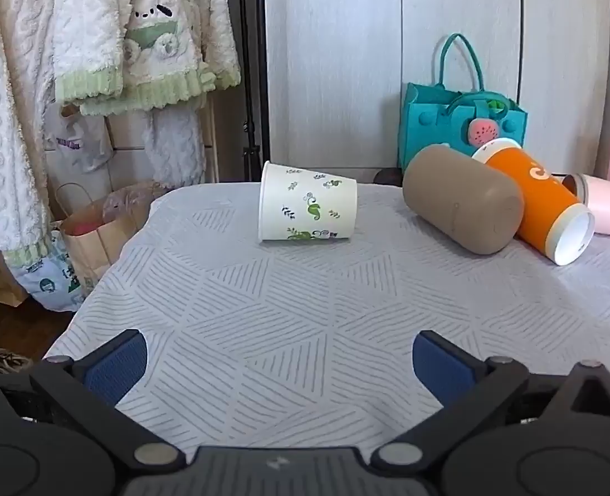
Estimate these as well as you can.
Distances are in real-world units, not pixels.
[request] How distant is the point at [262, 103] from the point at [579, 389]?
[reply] 993 millimeters
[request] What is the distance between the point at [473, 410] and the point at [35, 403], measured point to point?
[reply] 92 millimeters
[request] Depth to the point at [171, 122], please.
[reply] 1004 millimeters
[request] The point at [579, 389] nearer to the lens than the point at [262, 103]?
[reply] Yes
